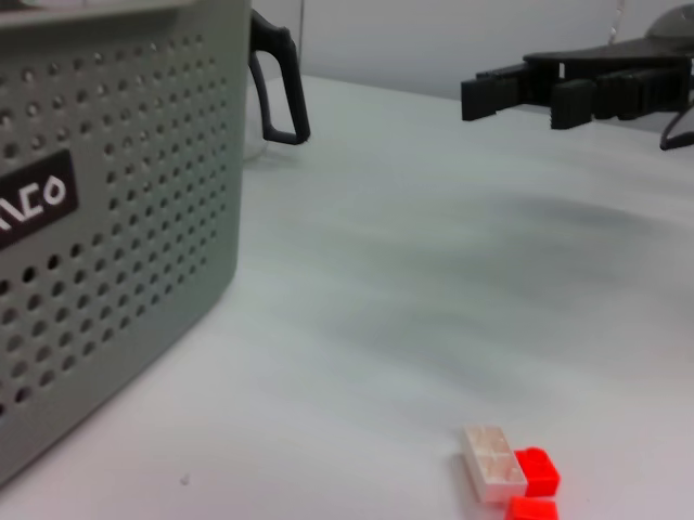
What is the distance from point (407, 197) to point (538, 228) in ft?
0.333

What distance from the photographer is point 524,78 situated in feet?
1.132

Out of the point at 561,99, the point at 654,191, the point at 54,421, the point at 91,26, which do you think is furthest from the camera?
the point at 654,191

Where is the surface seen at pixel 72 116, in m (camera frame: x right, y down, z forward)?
(-0.084, -0.047, 0.210)

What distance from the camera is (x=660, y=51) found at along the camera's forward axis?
329mm

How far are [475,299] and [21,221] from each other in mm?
256

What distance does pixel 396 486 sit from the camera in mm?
251

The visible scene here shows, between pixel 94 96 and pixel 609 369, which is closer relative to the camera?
pixel 94 96

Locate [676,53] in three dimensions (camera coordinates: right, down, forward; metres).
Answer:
(0.162, -0.102, 0.322)

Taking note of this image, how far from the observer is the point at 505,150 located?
65.3cm

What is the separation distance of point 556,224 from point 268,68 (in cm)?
48.9

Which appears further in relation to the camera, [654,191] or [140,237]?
[654,191]

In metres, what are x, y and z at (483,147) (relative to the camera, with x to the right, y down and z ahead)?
(0.141, -0.116, 0.655)

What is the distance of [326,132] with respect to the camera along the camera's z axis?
26.11 inches

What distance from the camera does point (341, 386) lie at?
0.302 metres

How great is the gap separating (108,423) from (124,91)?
13.1 cm

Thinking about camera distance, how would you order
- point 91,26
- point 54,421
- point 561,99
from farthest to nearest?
1. point 561,99
2. point 54,421
3. point 91,26

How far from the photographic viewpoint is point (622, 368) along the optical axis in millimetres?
335

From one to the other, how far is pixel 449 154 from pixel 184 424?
0.429 m

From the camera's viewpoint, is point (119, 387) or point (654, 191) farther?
point (654, 191)

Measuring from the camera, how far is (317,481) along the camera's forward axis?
0.250m

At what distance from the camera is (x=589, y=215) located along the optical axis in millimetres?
516

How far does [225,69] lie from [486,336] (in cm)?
18.7
